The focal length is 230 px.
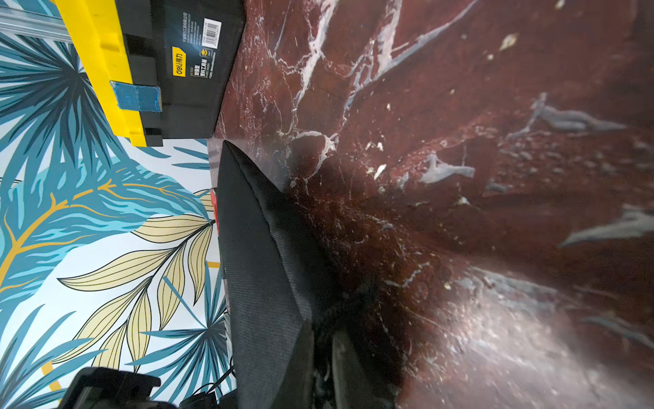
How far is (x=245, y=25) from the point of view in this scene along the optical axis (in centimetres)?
30.4

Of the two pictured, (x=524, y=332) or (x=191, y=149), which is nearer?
(x=524, y=332)

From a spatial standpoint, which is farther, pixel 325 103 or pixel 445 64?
pixel 325 103

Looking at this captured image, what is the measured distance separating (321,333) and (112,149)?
2.435 ft

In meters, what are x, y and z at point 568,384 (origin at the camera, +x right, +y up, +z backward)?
(0.090, -0.063, -0.084)

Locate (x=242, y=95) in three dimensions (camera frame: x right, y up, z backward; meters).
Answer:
(-0.119, 0.148, -0.346)

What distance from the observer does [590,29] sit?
0.07m

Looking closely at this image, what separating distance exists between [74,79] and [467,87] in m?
0.82

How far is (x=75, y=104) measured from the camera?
0.55m

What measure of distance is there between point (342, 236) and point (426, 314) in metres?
0.08

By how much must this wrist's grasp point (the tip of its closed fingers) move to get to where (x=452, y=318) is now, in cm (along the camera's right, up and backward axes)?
(6.6, -0.5, -2.2)

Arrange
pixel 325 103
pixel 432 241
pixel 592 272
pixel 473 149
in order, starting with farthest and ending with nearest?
pixel 325 103 → pixel 432 241 → pixel 473 149 → pixel 592 272

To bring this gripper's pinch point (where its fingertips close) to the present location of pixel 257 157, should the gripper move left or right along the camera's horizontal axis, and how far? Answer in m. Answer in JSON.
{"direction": "left", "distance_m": 0.091}

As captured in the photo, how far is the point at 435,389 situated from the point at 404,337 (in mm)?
27

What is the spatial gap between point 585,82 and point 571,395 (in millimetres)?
101

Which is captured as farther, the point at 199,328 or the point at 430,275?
the point at 199,328

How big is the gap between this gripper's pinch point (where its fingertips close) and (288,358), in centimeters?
3.4

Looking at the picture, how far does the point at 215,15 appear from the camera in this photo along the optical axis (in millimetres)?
276

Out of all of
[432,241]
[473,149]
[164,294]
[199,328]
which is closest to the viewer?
[473,149]

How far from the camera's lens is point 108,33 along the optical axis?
0.25 m

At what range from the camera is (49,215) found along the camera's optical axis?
51.6 centimetres

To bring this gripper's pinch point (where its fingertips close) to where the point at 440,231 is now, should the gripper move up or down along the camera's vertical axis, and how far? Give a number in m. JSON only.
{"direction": "up", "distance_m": 0.036}

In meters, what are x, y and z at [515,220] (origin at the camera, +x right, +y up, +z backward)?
(0.077, -0.007, -0.091)

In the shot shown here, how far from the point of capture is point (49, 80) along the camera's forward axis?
526 millimetres

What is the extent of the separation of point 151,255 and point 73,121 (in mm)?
349

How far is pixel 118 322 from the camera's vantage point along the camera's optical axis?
1.887ft

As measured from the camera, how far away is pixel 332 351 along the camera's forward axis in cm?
7.8
